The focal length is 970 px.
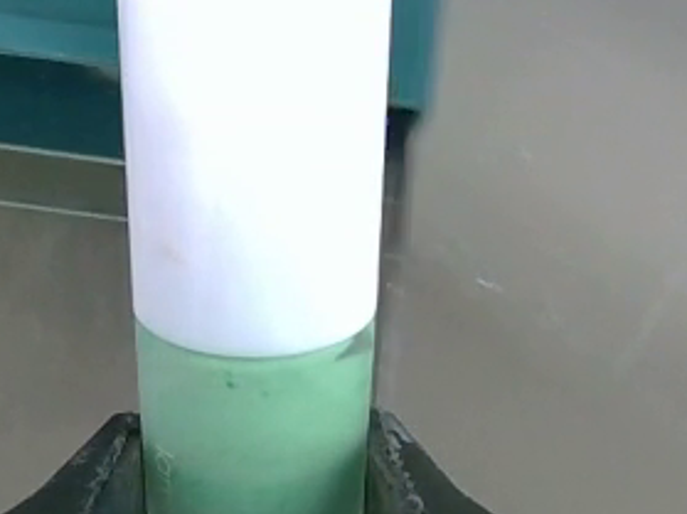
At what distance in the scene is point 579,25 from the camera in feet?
1.305

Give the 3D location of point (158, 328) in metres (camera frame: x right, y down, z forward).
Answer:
(-0.023, 0.009, 0.118)

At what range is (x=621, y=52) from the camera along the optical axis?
39.8 cm

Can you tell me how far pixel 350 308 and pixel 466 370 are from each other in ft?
0.826

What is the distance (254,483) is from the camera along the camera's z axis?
0.398 feet

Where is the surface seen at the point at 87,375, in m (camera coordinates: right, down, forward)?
(-0.093, 0.043, 0.342)

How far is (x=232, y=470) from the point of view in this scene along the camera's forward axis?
0.396ft

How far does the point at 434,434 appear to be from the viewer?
14.10 inches

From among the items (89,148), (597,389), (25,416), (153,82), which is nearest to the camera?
(153,82)

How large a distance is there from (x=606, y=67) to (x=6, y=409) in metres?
0.267

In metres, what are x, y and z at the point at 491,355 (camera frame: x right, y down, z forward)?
(0.055, 0.037, 0.367)

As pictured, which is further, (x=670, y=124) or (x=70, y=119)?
(x=670, y=124)

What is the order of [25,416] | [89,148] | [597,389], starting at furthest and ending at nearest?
[597,389], [25,416], [89,148]

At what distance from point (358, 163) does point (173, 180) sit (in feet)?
0.070

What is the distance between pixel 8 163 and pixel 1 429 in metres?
0.098

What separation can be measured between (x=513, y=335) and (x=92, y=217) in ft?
0.538

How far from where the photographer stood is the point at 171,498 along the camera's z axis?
0.415 feet

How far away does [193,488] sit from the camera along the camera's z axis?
4.86 inches

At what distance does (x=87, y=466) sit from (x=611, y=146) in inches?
12.36

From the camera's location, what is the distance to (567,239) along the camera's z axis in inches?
14.97

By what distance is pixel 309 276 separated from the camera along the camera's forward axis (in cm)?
11.2

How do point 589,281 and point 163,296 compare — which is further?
point 589,281

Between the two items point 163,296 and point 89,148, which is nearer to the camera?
point 163,296
